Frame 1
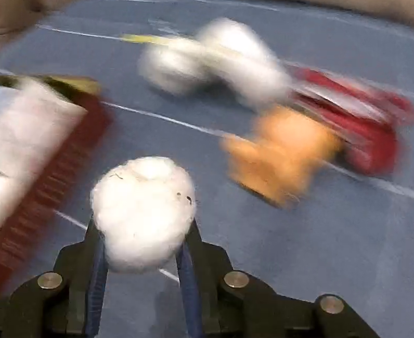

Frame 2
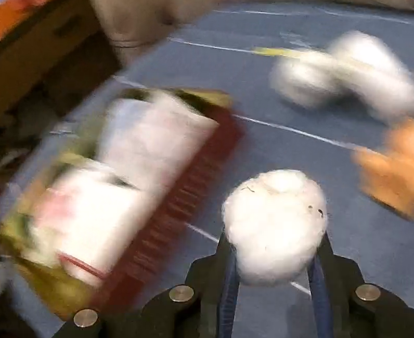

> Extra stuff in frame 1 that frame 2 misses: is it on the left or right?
Right.
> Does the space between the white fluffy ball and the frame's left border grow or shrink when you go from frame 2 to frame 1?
Shrink.
